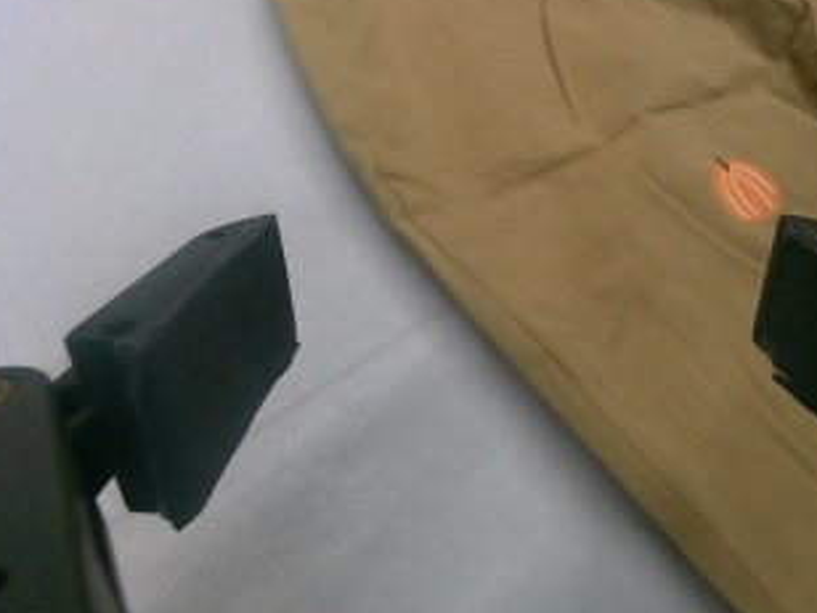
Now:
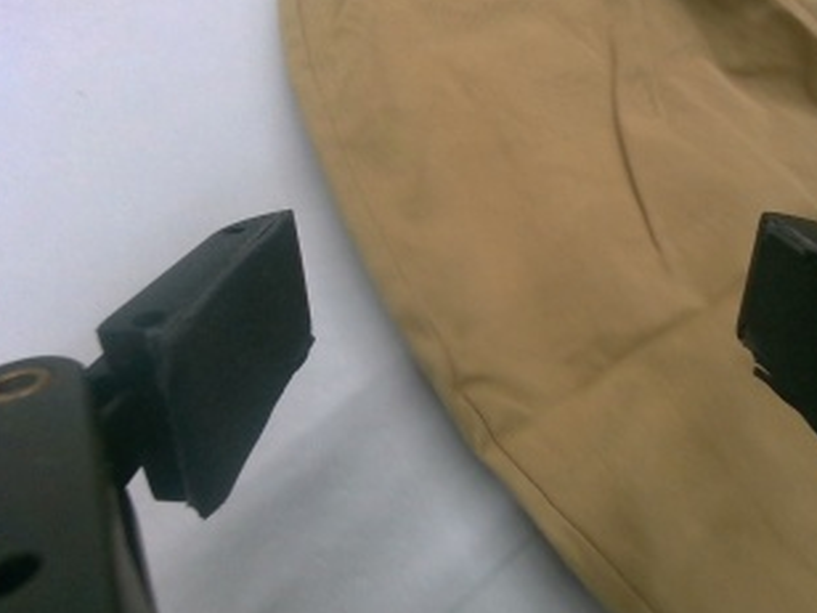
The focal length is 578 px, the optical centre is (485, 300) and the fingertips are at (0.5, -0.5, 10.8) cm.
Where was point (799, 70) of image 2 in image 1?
out of view
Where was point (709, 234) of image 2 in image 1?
[612, 94]
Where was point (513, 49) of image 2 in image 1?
out of view
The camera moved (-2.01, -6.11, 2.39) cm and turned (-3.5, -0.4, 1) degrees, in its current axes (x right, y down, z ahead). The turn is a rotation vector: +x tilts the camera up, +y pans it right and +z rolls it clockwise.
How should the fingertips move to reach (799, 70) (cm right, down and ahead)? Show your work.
In image 1: out of view, so can't triangulate
Estimated depth ≈ 18.7 cm
Right of the camera ≈ 10.3 cm
Down from the camera ≈ -7.5 cm
Offset = (right, down, depth) − fingertips = (10.3, -7.5, 18.7) − (0.5, -0.5, 10.8) = (9.8, -7.0, 7.9) cm
Between the fingers? no
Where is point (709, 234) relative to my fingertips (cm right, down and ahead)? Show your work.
In image 1: (612, 94)
Lens distortion: small
With the camera's turn undone = (612, 94) rotated by (3.5, 0.4, -1) degrees = (615, 51)
Disparity in y = 51 − 234 = -183 px
Pixels from centre = 51 − 300 = -249 px
Depth = (focal length × move down − pixels from centre × move ahead) ÷ disparity = (578 × (-6.11) − (-249) × 2.39) ÷ (-183) = (-3531.58 − (-595.11)) ÷ (-183) = -2936.47 ÷ (-183) = 16.0 cm
Right of the camera = (x − centre x) × depth ÷ focal length = (709 − 485) × 16.0 ÷ 578 = 6.2 cm
Down from the camera = (y − centre y) × depth ÷ focal length = (234 − 300) × 16.0 ÷ 578 = -1.8 cm
Offset = (right, down, depth) − fingertips = (6.2, -1.8, 16.0) − (0.5, -0.5, 10.8) = (5.7, -1.3, 5.2) cm
Between the fingers? no
